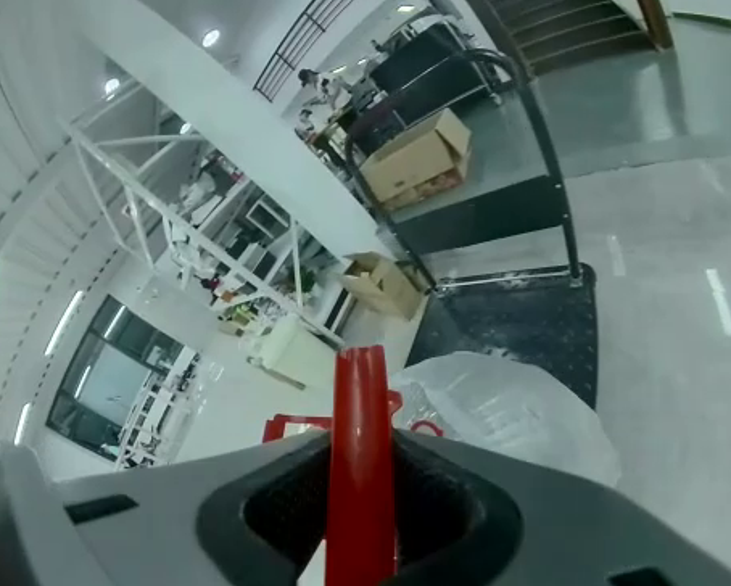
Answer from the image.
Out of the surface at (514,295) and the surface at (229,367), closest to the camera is the surface at (514,295).
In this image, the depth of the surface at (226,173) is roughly 1.3 m.
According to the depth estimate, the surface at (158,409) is 4.0 m from the camera.
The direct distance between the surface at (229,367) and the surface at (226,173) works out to 2.5 m.
